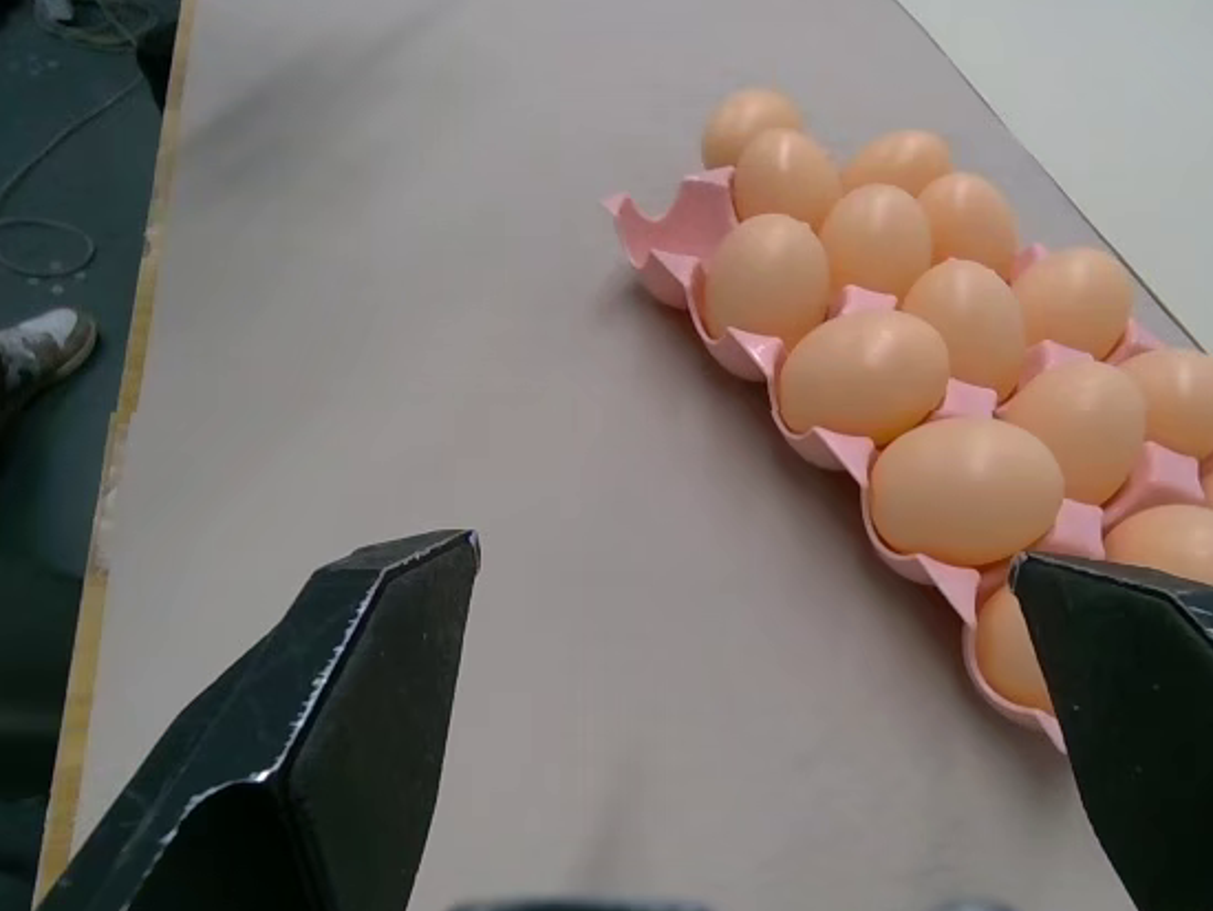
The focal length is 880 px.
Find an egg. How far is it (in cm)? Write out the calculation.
Position in the image: (962, 488)
Opposite edges: (870, 492), (1061, 492)
Apparent span = 1061 − 870 = 191 px
Real span ≈ 5.0 cm
Depth = focal length × real span / apparent span = 880 × 5.0 / 191 = 23.0 cm
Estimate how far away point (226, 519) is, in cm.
23.3
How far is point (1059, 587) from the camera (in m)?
0.095
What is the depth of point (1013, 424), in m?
0.257
